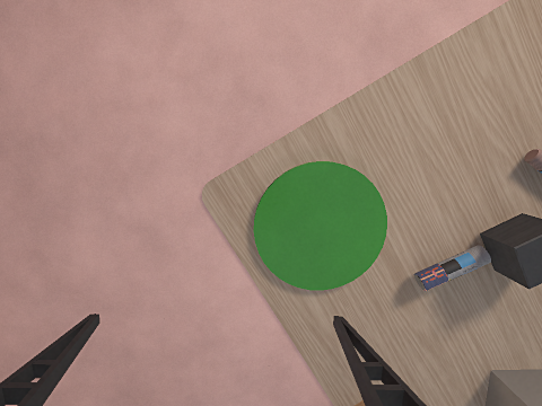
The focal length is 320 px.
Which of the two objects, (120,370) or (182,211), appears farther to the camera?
(120,370)

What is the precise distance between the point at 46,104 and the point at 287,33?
168mm

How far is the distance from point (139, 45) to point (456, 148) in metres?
0.227

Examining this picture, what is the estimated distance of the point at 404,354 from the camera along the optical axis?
0.875ft

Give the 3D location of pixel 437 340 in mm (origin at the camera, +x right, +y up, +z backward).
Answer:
(132, -109, -266)

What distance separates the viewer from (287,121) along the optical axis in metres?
0.224

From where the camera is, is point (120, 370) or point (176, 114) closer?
point (176, 114)

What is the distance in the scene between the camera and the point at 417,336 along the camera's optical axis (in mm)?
264

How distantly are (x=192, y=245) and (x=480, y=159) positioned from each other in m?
0.215

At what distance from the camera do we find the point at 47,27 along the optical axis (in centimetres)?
20.0

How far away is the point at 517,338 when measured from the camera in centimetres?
27.0

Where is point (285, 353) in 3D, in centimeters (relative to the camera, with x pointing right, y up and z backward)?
(1.1, -12.1, -26.1)

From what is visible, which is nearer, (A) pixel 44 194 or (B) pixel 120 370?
(A) pixel 44 194

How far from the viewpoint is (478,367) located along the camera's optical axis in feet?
0.897

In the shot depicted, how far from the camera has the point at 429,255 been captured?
0.250m

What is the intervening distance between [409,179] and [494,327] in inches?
5.58

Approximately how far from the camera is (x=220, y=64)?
0.699ft
